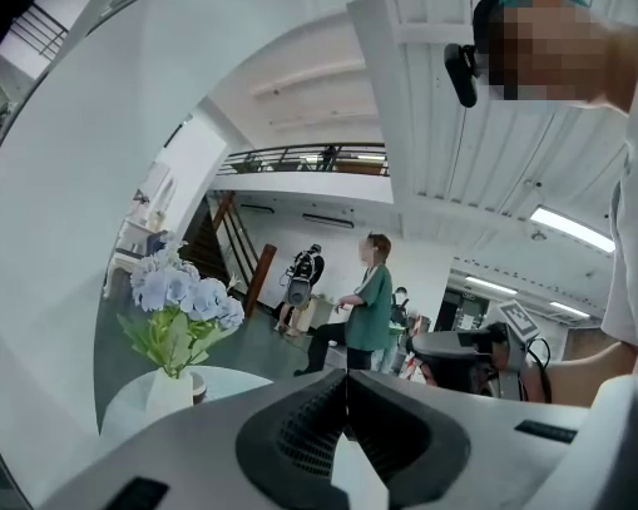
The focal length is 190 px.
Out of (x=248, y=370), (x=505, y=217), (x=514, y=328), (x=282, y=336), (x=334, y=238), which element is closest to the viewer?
(x=514, y=328)

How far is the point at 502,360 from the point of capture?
5.49 inches

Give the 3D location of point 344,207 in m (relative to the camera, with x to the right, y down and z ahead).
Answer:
(0.471, -0.930, 3.635)

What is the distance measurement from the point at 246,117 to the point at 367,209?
5.329 m

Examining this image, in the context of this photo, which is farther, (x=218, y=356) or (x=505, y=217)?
(x=505, y=217)

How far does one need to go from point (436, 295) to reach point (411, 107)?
2849 millimetres

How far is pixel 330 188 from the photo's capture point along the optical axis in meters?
3.029

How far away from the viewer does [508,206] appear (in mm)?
1663

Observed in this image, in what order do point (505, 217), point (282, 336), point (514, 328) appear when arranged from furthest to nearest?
1. point (282, 336)
2. point (505, 217)
3. point (514, 328)

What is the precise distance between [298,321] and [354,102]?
5.699 metres

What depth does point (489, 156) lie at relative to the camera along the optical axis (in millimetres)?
1333

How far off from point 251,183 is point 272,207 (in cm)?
88.3

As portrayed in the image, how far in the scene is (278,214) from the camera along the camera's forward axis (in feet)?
16.051

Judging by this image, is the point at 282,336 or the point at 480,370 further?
the point at 282,336

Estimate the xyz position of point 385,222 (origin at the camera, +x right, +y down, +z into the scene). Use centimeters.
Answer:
(126.8, -65.2, 352.4)

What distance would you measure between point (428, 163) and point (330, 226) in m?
2.562

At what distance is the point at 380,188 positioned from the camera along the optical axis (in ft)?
8.639

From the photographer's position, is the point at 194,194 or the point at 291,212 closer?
the point at 194,194

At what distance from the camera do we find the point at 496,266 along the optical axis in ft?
9.681

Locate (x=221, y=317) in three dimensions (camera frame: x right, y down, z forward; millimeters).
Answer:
(-132, 80, 235)

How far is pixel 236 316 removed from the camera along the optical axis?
0.808 feet

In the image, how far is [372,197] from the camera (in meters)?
2.640

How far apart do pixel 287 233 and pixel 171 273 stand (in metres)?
4.443
